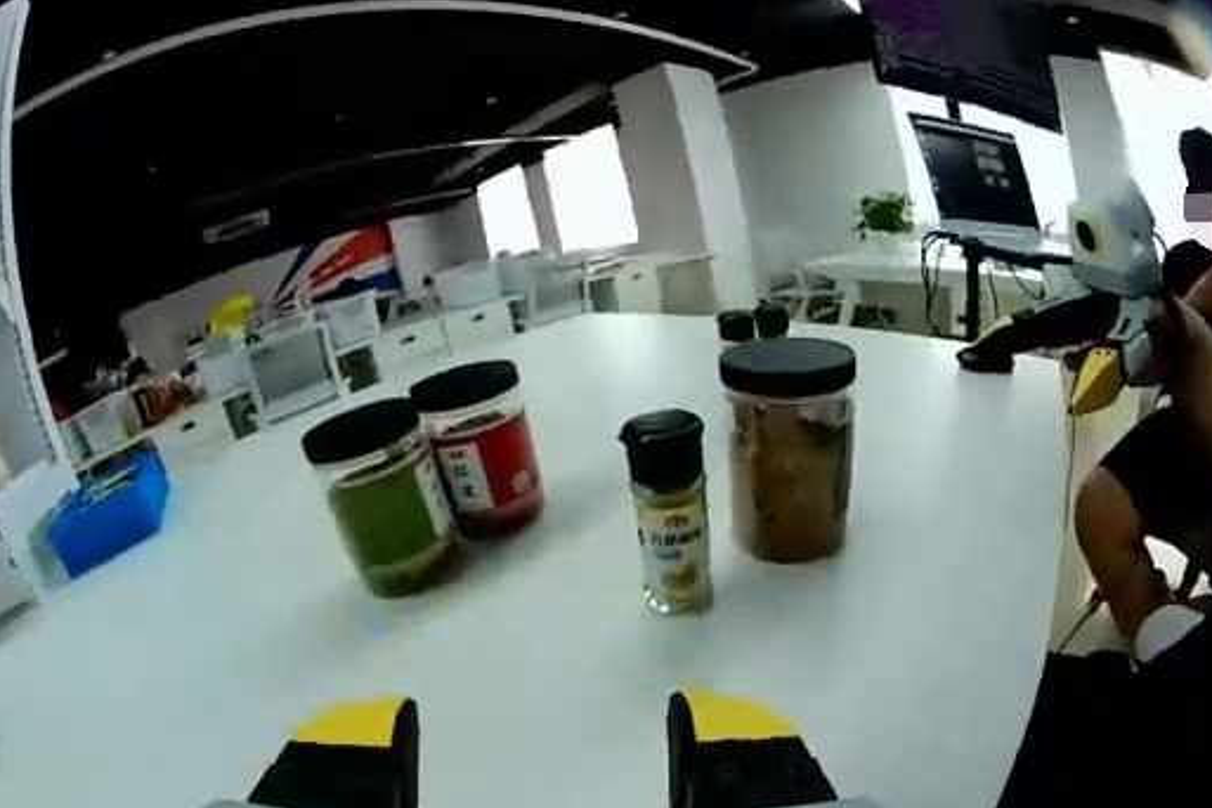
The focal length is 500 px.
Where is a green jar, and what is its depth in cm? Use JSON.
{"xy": [381, 497], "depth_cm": 30.9}
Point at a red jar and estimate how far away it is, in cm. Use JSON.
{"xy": [480, 447], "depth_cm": 35.5}
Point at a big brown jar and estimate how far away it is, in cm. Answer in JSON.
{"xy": [787, 452], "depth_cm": 25.4}
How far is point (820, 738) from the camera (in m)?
0.168
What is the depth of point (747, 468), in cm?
27.5
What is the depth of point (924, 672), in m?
0.174
